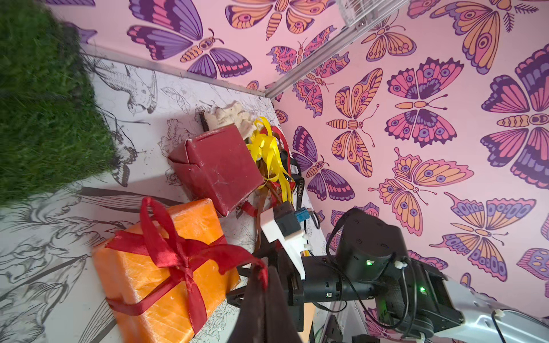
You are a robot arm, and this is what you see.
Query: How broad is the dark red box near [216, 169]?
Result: roughly 13.7 cm
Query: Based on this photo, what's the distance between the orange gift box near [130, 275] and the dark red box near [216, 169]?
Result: Best guess: 17.5 cm.
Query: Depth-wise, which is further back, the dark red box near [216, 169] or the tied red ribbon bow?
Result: The dark red box is more distant.
